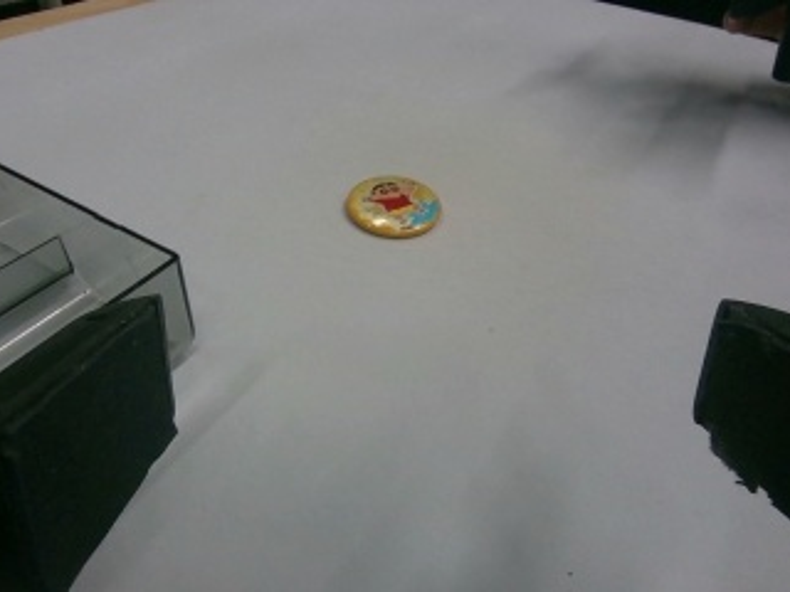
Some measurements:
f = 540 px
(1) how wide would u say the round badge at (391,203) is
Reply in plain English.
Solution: Edge to edge, the round badge at (391,203) spans 0.043m.
